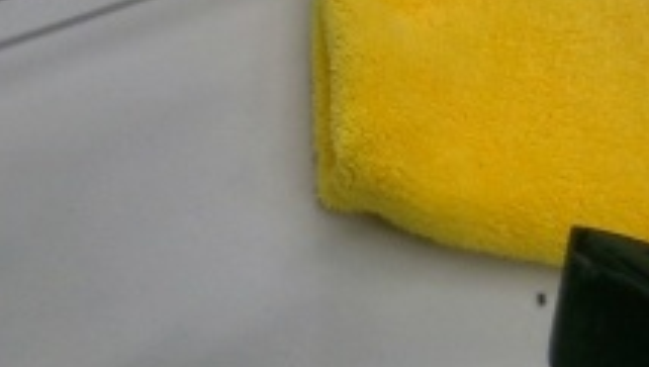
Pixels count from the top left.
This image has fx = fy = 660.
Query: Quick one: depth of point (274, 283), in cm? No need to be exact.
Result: 15 centimeters.
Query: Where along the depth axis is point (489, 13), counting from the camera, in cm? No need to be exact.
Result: 21 centimeters.
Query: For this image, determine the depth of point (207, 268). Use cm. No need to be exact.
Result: 15 centimeters.
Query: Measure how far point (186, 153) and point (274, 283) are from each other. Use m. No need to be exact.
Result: 0.04 meters.
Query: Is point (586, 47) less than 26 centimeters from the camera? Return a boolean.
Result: True
